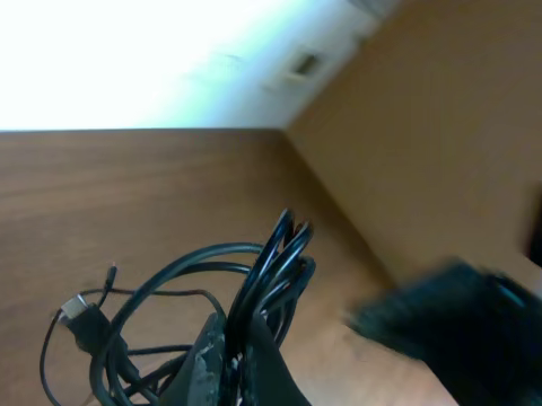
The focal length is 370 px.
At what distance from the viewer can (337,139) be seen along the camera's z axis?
996 millimetres

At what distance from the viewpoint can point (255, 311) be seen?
92mm

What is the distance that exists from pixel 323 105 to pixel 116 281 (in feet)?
2.405

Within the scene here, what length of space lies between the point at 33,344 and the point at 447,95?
2.859ft

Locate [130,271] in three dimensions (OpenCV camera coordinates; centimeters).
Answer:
(-19.6, 9.5, 49.6)

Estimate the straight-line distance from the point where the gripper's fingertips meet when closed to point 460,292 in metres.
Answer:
0.152

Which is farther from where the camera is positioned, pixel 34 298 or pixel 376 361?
pixel 376 361

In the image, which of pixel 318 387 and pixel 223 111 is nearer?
pixel 318 387

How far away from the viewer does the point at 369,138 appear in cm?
94.3

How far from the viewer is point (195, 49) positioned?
599mm

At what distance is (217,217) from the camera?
67.5 centimetres

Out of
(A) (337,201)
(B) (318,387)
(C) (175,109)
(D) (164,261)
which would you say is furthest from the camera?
(A) (337,201)

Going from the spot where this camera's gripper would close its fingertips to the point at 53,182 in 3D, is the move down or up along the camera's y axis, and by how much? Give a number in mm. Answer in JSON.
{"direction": "up", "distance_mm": 64}

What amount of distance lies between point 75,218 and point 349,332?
53.8cm

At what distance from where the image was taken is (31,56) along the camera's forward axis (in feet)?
1.421

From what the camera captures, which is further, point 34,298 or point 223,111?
point 223,111

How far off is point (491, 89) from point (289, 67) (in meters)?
0.415

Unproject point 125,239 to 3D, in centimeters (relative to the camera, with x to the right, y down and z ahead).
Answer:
(-21.3, 5.4, 52.2)

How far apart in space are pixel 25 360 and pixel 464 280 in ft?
1.341

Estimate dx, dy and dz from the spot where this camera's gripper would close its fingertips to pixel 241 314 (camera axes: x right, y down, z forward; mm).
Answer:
(1, -7, -5)

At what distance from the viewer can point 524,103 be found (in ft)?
2.449

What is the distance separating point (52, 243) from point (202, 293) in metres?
0.221

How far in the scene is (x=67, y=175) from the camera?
20.47 inches

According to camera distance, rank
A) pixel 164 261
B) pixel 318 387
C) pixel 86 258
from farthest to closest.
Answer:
pixel 318 387 > pixel 164 261 > pixel 86 258

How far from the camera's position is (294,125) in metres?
1.067

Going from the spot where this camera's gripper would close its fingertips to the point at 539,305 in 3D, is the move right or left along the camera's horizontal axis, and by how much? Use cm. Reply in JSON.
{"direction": "right", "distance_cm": 13.5}

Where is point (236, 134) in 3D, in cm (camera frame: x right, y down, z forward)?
(-8.6, -16.8, 89.8)
